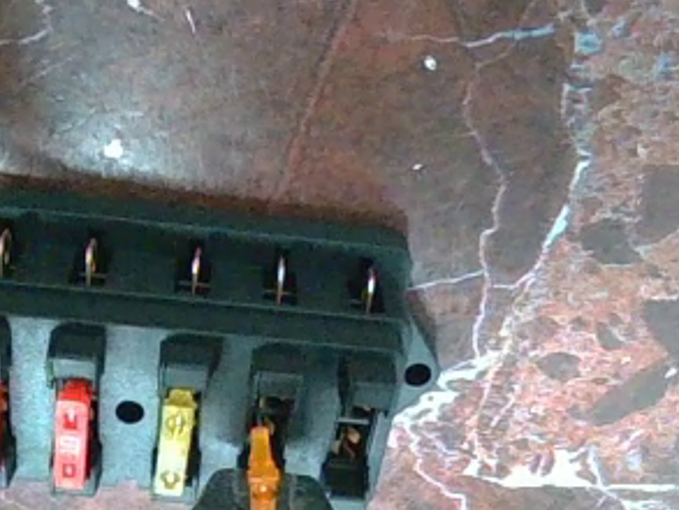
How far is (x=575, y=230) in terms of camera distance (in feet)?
0.56

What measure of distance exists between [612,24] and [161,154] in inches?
3.00

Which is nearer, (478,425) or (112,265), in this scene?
(112,265)

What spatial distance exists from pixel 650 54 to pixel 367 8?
0.155ft

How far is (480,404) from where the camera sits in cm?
18.8

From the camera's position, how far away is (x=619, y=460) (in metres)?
0.20

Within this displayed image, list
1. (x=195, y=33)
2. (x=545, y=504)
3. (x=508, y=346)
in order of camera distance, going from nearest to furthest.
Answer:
(x=195, y=33) < (x=508, y=346) < (x=545, y=504)

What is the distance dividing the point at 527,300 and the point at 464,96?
4.3 cm

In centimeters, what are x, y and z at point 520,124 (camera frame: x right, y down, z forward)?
(3.0, -2.2, 16.0)

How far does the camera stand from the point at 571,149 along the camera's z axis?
6.43 inches

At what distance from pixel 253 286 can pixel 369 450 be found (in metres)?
0.03

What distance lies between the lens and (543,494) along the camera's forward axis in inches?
7.91

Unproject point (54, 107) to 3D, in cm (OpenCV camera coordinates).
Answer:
(-4.7, -2.4, 15.2)

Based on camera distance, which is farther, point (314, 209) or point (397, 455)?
point (397, 455)

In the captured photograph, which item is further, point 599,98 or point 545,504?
point 545,504

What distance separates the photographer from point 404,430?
189 millimetres

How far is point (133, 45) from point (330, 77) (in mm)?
32

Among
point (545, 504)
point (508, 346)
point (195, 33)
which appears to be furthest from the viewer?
point (545, 504)

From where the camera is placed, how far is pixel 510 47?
15.4 centimetres

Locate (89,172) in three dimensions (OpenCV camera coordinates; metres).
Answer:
(-0.043, -0.014, 0.157)

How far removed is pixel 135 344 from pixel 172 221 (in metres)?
0.03

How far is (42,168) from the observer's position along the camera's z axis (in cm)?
15.6

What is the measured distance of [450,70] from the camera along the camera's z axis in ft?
0.51
